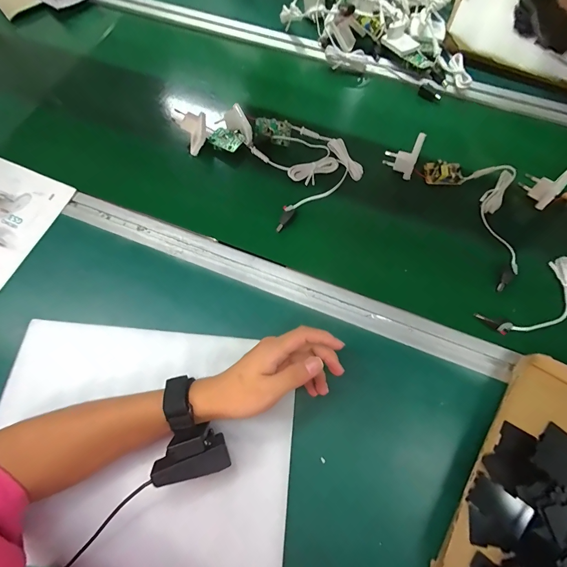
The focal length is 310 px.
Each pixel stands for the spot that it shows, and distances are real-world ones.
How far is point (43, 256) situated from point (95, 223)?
0.080 m

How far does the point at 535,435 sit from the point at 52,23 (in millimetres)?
1091

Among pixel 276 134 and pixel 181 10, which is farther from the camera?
pixel 181 10

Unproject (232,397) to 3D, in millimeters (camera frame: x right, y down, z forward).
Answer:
(-48, 108, 294)

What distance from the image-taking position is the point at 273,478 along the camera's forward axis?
32.3 cm

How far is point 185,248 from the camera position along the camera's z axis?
0.430 meters

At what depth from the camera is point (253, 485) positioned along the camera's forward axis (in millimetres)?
323

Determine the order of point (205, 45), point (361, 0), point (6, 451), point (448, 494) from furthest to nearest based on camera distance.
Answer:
point (205, 45) → point (361, 0) → point (448, 494) → point (6, 451)

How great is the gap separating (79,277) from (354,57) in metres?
0.575

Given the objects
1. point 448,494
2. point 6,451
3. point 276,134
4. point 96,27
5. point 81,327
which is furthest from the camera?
point 96,27

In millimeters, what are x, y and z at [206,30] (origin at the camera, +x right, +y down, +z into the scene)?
(-146, -479, 585)

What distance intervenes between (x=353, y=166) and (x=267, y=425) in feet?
1.216

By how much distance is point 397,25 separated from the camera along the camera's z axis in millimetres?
526

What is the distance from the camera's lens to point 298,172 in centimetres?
46.4

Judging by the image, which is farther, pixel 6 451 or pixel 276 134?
pixel 276 134

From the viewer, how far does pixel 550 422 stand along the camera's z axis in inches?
13.29

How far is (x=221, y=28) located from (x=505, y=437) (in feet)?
2.486

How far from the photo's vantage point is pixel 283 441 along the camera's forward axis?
0.333 m

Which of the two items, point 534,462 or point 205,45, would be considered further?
point 205,45

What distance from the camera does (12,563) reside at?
10.04 inches

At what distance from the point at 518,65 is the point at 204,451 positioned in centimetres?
74.3

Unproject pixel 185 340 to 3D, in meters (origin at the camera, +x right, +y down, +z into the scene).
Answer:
(-0.121, 0.070, 0.381)

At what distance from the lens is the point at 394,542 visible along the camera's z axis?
0.314 m
